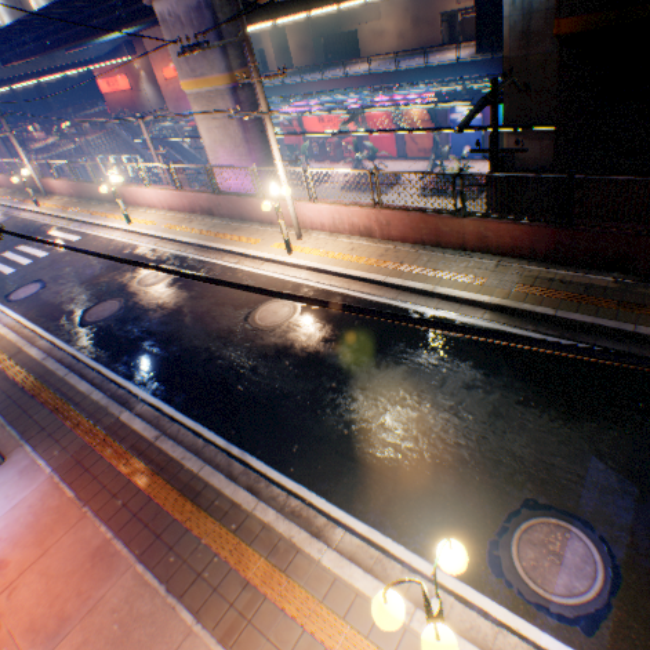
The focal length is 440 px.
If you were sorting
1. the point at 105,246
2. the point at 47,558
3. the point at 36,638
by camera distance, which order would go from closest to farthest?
the point at 36,638 < the point at 47,558 < the point at 105,246

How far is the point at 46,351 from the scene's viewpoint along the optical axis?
1277 cm

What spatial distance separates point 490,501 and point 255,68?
37.9ft

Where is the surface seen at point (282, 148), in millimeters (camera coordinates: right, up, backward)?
(-4468, 18638, -44644)

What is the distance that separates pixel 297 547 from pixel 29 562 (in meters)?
4.37

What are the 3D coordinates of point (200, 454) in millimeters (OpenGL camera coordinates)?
(-2337, -2397, -8610)

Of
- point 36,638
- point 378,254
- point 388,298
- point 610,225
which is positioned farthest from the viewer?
point 378,254

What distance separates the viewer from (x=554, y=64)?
17044 mm

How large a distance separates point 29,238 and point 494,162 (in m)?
11.6

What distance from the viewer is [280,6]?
55.9 feet

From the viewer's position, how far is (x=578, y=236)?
32.4 feet

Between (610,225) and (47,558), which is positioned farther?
(610,225)

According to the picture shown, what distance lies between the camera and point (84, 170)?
45.3 meters

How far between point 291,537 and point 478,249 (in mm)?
8373

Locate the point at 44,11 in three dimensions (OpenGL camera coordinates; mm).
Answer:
(-15023, 16816, -21994)

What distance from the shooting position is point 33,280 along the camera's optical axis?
17249 mm

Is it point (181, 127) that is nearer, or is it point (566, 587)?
point (566, 587)

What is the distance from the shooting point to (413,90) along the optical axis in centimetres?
2610

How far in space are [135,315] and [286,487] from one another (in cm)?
819

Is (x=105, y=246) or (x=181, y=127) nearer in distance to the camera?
(x=105, y=246)

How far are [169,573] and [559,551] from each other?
17.7 feet

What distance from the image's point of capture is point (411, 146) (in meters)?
35.7

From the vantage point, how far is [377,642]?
5596 mm
